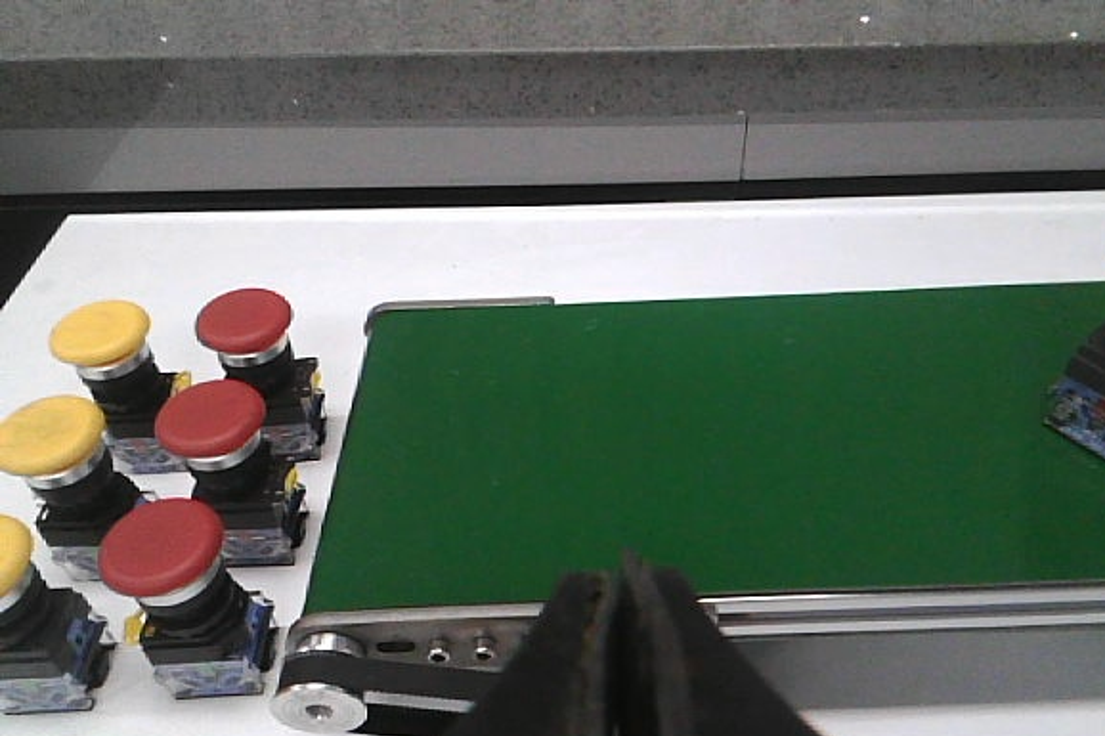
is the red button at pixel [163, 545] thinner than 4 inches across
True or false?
true
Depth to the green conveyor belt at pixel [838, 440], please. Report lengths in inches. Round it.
It's roughly 13 inches from the lens.
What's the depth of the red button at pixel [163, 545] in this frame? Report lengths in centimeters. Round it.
Roughly 30 centimeters.
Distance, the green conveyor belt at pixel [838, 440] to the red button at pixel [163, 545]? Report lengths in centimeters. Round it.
About 23 centimeters apart.
